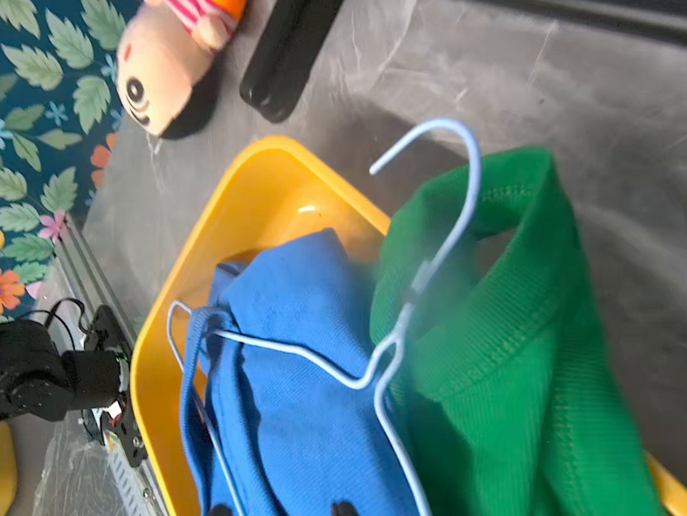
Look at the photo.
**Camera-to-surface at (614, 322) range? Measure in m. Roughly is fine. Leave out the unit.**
0.22

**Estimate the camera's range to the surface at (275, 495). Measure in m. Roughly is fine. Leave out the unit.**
0.18

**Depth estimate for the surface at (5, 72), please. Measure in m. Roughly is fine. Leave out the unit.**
0.49

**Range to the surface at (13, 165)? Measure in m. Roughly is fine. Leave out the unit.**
0.54

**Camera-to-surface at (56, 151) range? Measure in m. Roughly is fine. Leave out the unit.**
0.58

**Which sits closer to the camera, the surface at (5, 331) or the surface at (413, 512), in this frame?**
surface at (413, 512)

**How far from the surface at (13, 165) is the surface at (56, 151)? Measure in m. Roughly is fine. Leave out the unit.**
0.06

